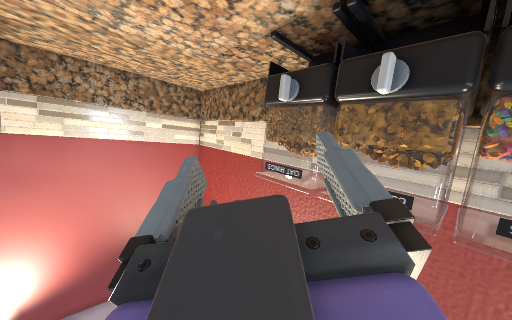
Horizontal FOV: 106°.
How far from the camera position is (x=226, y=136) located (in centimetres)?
97.3

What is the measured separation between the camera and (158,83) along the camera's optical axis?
38.57 inches

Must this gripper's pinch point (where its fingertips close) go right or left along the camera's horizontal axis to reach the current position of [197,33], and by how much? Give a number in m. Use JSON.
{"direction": "left", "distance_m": 0.144}

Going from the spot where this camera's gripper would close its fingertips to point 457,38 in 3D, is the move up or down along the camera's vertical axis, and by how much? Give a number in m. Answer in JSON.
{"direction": "up", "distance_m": 0.134}

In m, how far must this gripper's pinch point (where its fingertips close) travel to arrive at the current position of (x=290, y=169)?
0.24

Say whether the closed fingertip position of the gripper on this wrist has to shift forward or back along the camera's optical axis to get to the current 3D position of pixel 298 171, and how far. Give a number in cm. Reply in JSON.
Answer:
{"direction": "forward", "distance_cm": 21.5}

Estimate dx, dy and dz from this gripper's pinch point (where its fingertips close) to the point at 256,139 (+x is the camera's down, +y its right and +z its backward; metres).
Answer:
(-0.085, 0.001, -0.652)

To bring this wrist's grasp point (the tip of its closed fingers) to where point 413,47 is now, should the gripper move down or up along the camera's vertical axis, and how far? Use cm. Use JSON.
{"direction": "up", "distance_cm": 14.0}

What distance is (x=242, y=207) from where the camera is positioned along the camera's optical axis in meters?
0.05

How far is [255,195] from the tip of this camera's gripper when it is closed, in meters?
0.68

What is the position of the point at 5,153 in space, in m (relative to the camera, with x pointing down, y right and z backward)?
(-0.024, -0.919, -0.706)

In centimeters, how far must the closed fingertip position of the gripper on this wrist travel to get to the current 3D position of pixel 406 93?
22.9

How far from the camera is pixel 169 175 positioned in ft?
3.65

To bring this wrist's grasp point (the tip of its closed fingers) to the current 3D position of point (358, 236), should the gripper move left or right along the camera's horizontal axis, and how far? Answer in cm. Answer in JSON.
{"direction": "right", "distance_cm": 3.2}

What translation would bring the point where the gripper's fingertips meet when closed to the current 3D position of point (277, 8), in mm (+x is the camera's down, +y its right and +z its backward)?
(-272, 37, -188)

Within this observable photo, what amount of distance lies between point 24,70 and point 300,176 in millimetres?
1033

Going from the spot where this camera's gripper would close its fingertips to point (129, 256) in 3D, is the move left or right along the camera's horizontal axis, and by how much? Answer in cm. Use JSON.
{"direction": "left", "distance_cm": 5.7}

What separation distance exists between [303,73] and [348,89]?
97 mm

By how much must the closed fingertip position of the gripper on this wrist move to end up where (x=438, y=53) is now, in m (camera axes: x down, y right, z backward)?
(-0.123, 0.211, -0.066)

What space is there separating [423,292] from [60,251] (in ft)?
4.15
